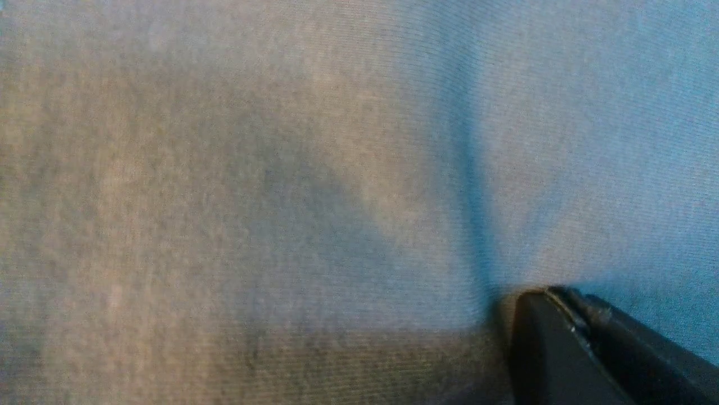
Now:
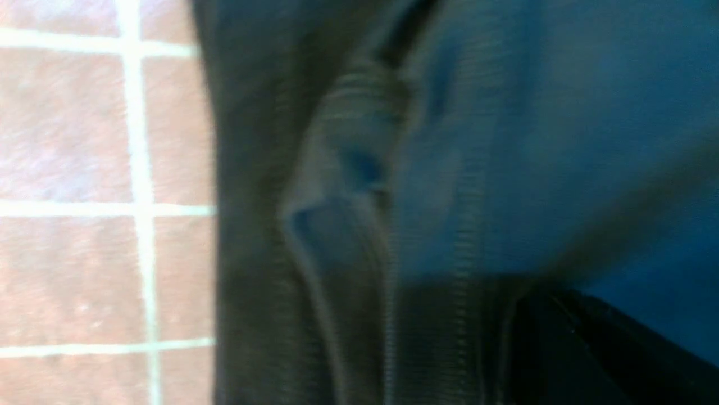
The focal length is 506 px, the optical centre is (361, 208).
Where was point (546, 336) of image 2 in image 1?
on the gripper
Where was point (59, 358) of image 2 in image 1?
out of view
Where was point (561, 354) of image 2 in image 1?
on the gripper
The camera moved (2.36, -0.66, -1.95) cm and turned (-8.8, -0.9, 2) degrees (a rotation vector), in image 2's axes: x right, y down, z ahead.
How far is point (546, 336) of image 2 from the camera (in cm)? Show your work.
Match in image 1: it moves with the camera, so can't triangulate
Estimated depth ≈ 9.8 cm
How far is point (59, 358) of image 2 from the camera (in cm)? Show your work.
Match in image 1: out of view, so can't triangulate
Estimated depth ≈ 13.4 cm
